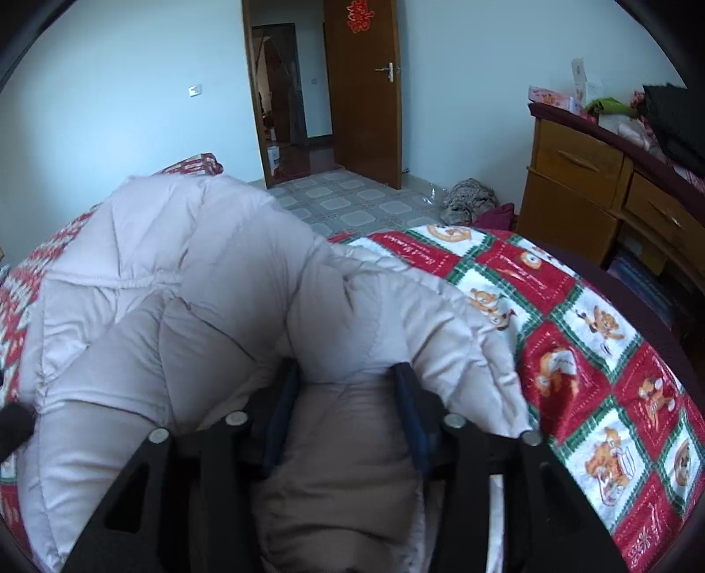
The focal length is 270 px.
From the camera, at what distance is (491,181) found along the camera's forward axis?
1.282 m

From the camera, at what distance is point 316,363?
11.8cm

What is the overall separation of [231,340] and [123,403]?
71 mm

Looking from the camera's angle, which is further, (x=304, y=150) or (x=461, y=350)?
(x=304, y=150)

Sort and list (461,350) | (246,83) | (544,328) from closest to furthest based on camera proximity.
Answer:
(461,350) < (544,328) < (246,83)

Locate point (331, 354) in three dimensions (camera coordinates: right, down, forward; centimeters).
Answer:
(-0.6, 2.4, 11.7)

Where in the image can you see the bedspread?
(586, 335)

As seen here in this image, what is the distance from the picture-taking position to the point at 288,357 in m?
0.120

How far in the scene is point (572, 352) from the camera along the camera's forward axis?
6.28 inches

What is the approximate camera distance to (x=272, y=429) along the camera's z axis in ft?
0.245

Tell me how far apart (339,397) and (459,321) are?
7.5 centimetres

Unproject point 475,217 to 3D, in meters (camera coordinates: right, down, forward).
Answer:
(0.723, -0.453, 1.324)

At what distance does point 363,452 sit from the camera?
94 millimetres

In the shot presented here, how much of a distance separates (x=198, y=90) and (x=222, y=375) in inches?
89.37

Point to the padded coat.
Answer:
[176,282]

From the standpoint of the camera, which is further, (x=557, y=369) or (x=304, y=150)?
(x=304, y=150)

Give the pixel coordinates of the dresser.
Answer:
(586, 181)

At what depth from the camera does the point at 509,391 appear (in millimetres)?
111

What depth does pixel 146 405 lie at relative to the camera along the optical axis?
9.8cm

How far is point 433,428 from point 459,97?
175.6cm
